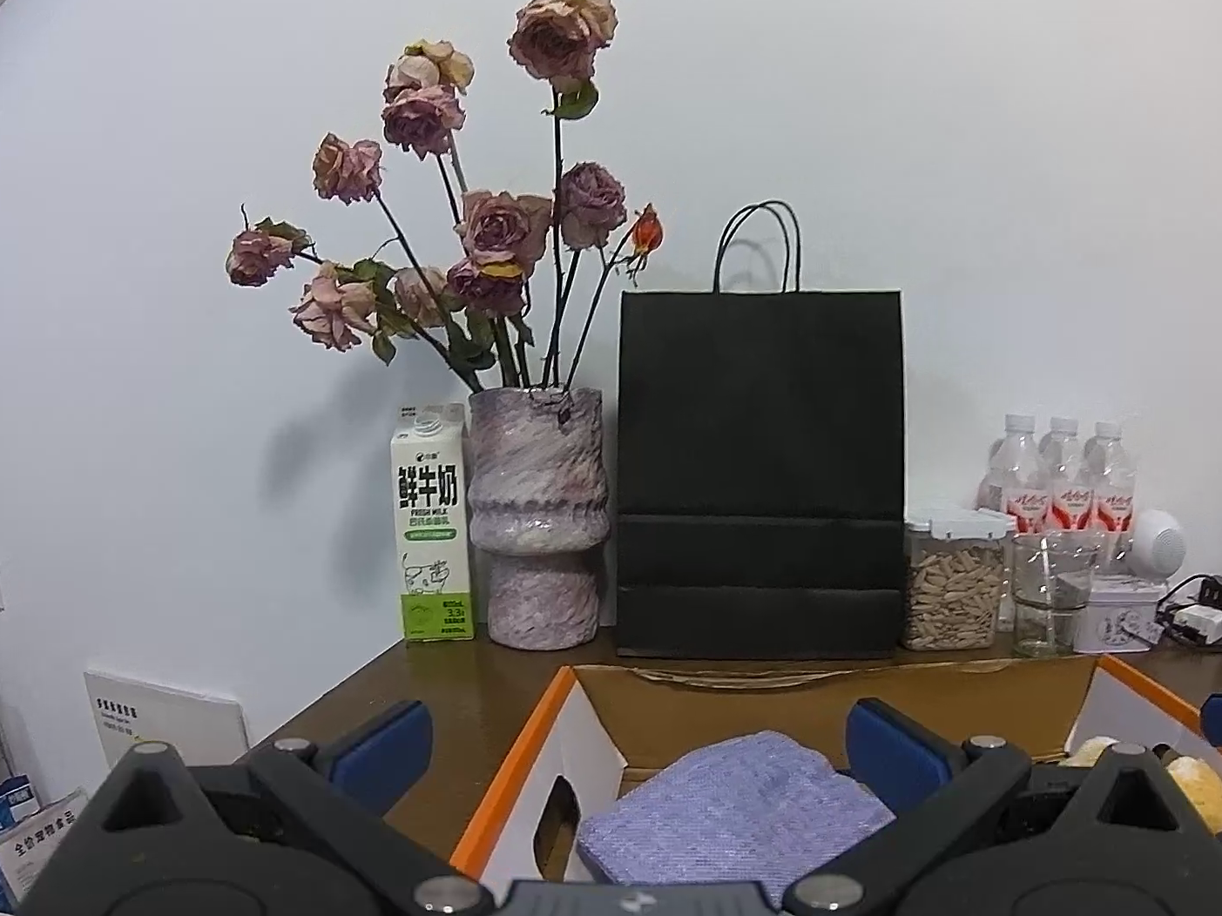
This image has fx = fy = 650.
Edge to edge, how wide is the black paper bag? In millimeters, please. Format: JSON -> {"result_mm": 252}
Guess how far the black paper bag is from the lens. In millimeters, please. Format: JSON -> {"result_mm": 556}
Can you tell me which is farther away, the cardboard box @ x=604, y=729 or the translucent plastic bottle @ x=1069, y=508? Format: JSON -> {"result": "translucent plastic bottle"}
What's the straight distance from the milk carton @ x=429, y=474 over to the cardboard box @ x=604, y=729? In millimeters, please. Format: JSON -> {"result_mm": 353}
